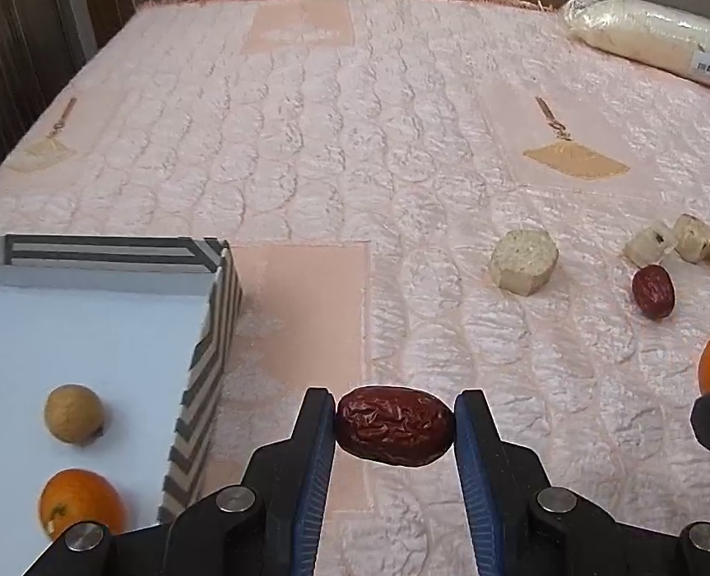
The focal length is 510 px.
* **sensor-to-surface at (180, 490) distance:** 0.15 m.
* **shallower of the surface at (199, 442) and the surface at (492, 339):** The surface at (199, 442).
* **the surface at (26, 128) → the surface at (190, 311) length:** 0.49 m.
